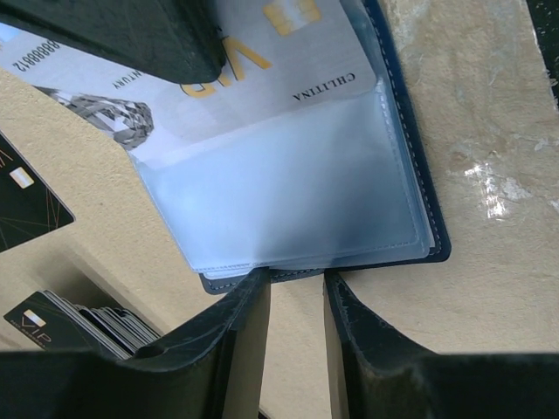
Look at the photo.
Find the depth of the card holder at <429, 205>.
Estimated at 11.1 cm.
Please verify whether the lens is less than 3.9 cm from the silver VIP card at <306, 83>. Answer yes or no.
no
How far back from the lens is the spot at <395, 97>?
The spot at <395, 97> sits about 9.9 cm away.
